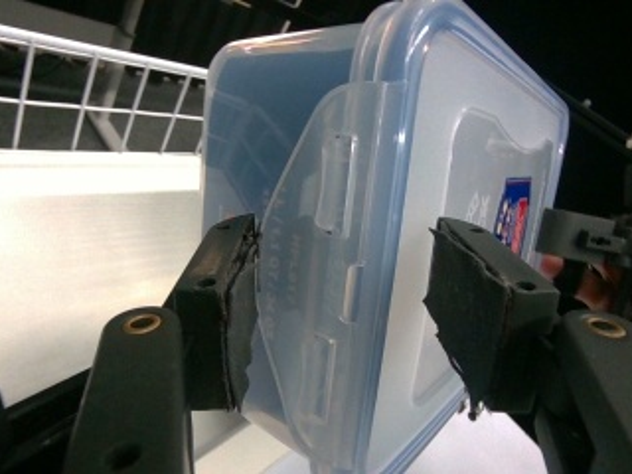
- Could you check which is nearer to the camera, pixel [281, 44] or pixel [510, 297]?
- pixel [510, 297]
- Could you check which is nearer to the camera, pixel [301, 425] or pixel [366, 151]?
- pixel [366, 151]
- Could you check which is nearer to the camera, pixel [241, 234] or pixel [269, 346]?
- pixel [241, 234]
- Please tell me the depth of pixel [362, 42] as seen from the camera.
- 94 mm
- How far is pixel [362, 42] to pixel [510, 297]?
- 61 mm
- Any idea how far pixel [241, 234] is from pixel [281, 44]?
- 61 mm
